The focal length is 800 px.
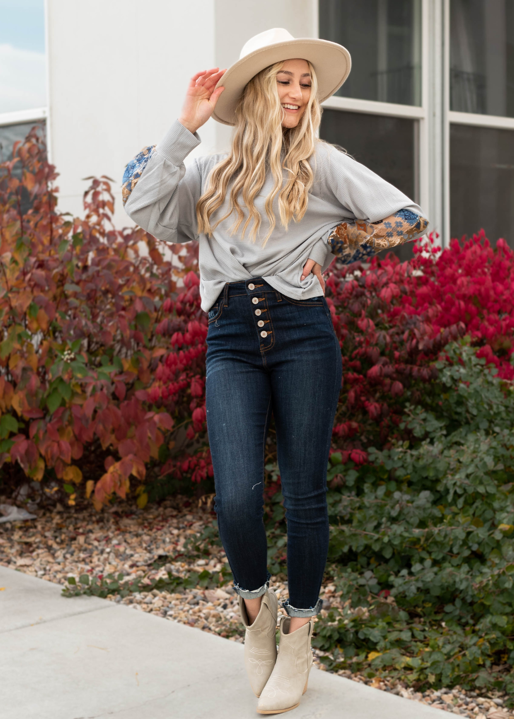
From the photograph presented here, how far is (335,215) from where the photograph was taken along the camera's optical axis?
7.80 feet

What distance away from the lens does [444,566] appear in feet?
9.83

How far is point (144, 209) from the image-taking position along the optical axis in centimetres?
230

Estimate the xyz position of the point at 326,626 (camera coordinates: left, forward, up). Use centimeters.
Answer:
(-25, 292, -97)

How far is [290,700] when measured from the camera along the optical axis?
231 centimetres

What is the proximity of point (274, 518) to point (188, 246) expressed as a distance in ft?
4.99

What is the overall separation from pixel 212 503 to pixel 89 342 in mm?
1101

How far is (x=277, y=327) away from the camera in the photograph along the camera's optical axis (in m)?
2.25

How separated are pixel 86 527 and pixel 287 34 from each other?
2.94 meters

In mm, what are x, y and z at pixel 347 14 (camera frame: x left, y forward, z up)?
(-587, 5172, 2230)

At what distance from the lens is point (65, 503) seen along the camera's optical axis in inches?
187

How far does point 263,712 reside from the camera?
2307 millimetres

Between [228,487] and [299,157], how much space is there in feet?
3.14

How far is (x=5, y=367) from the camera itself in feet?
13.8

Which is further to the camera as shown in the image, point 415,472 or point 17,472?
point 17,472

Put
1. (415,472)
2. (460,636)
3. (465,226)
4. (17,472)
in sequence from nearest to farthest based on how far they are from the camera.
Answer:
1. (460,636)
2. (415,472)
3. (17,472)
4. (465,226)

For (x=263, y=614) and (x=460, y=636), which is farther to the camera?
(x=460, y=636)

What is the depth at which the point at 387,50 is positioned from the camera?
5.37 metres

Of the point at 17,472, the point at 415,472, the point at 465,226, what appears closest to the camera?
the point at 415,472

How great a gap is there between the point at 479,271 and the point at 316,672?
227cm

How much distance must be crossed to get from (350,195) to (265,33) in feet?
1.81

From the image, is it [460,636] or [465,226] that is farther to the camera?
[465,226]

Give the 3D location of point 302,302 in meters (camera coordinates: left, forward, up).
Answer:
(-0.13, 2.28, 0.16)
